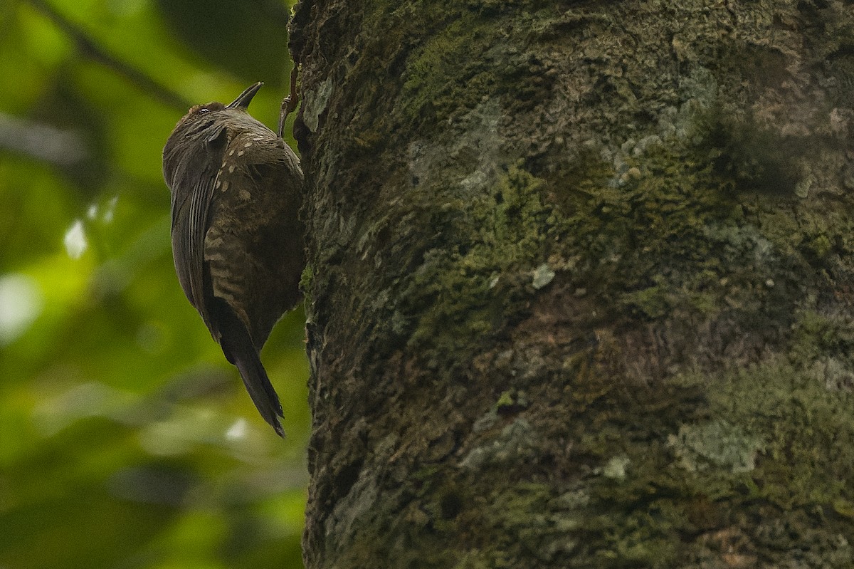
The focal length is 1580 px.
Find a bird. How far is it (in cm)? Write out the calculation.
Position in the image: (238, 232)
Endpoints: (222, 104), (281, 435)
Size in the image = √((281 − 222)² + (435 − 104)²) = 336 px
True size ≈ 13.0 cm
Depth = focal length × true size ÷ size in the image = 1580 × 13.0 ÷ 336 = 61.1 cm
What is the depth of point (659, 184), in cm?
40.3
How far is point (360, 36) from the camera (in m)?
0.464
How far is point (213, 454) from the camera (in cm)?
66.0
